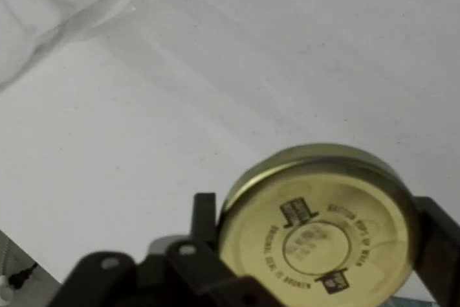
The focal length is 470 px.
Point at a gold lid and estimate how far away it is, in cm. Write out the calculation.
Pixel: (319, 254)
Opposite edges: (246, 172), (403, 284)
Span in the image = √((403 - 246)² + (284 - 172)²) = 193 px
Actual span ≈ 6.2 cm
Distance = focal length · actual span / span in the image = 470 · 6.2 / 193 = 15.1 cm
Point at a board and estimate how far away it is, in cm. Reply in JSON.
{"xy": [397, 73], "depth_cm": 25.9}
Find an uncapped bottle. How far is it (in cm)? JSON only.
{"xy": [2, 15], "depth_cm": 29.4}
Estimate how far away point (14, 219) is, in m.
0.385
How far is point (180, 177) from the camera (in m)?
0.326
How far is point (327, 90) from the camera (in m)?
0.272
